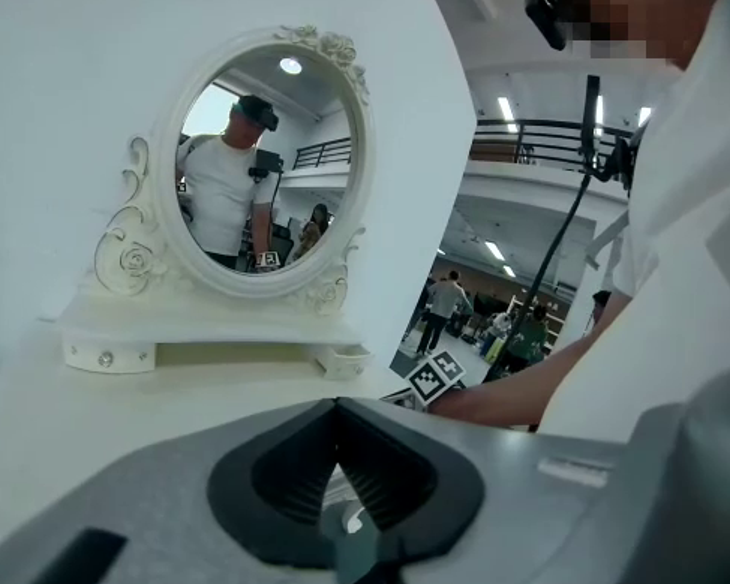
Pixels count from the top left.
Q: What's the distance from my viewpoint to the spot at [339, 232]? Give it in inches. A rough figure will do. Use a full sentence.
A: The spot at [339, 232] appears at a camera distance of 26 in.
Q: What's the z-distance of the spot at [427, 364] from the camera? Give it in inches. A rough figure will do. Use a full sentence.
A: Looking through the camera, the spot at [427, 364] is about 16 in away.
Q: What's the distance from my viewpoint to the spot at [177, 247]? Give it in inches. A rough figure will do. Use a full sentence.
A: Looking through the camera, the spot at [177, 247] is about 14 in away.
